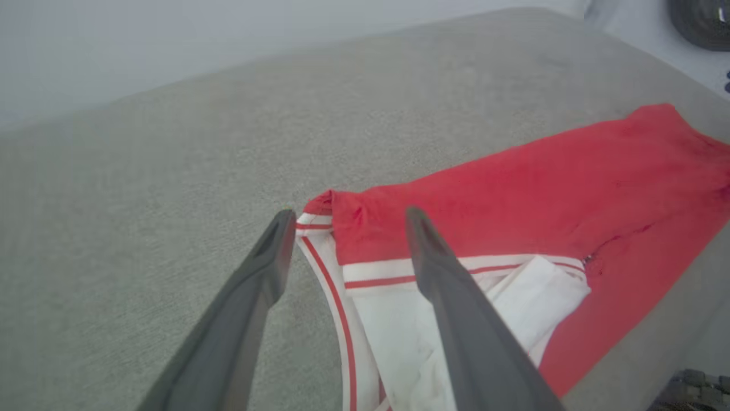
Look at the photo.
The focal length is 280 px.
Prompt: Depth to the garment at (541, 176), please.
Response: approximately 24.9 centimetres

Prompt: Which is nearer in depth, the spot at pixel (562, 142) or the spot at pixel (176, 97)?
Response: the spot at pixel (562, 142)

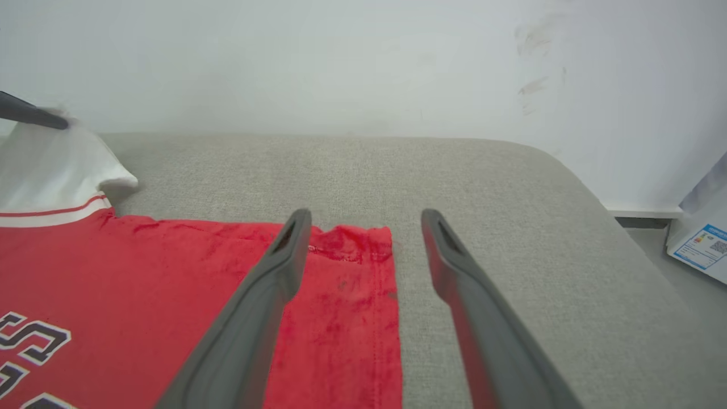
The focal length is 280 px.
Prompt: Depth to the raised white sleeve at (63, 165), please.
Response: approximately 26.4 centimetres

Prompt: Which is nearer in depth, the spot at pixel (668, 94) or the spot at pixel (471, 180)?
Response: the spot at pixel (471, 180)

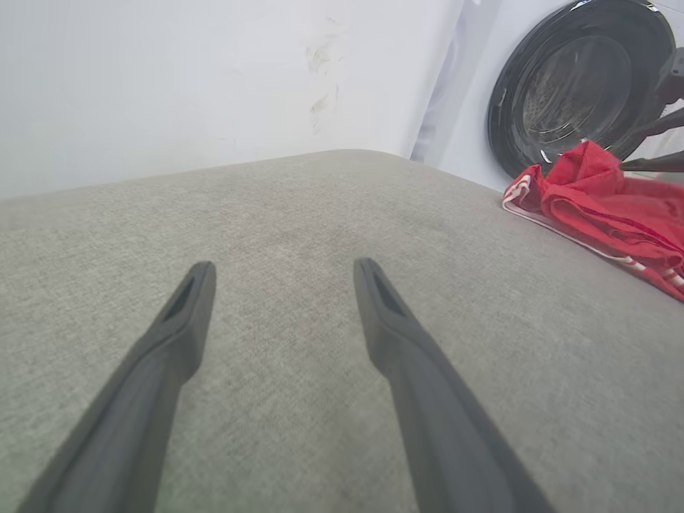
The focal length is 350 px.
Prompt: Depth to the machine at (580, 78), please.
Response: approximately 98.4 centimetres

Prompt: Which is nearer in depth, the pale wall at (95, 93) or the spot at pixel (68, 272)?
Response: the spot at pixel (68, 272)

